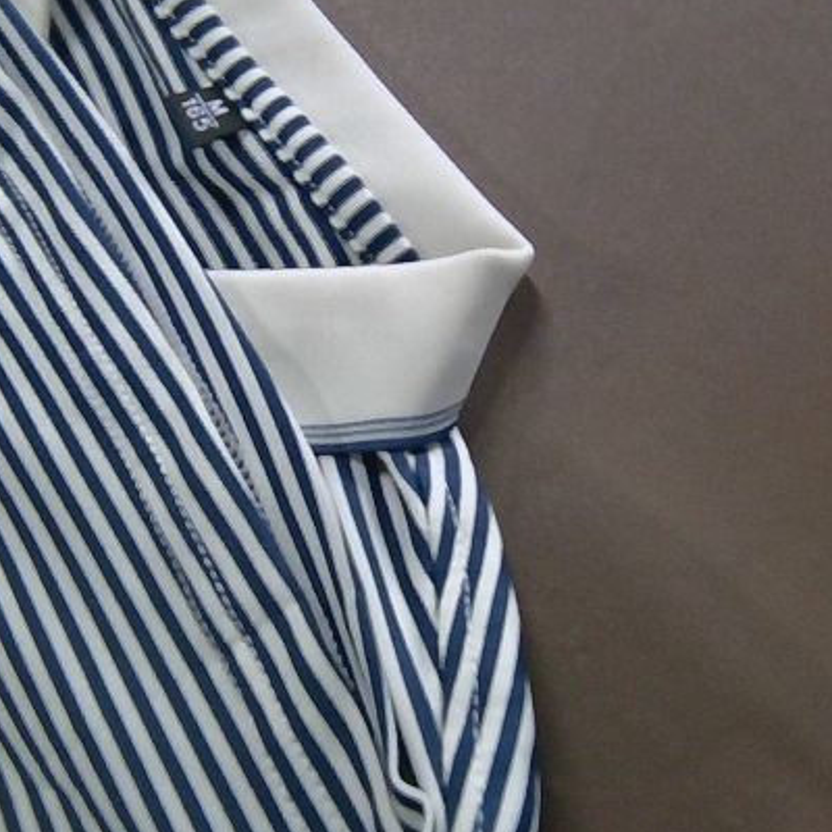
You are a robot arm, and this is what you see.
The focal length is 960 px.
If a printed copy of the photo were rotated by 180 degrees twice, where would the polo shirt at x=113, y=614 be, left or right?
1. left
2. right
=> 1
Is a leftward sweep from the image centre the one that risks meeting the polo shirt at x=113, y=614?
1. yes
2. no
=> 1
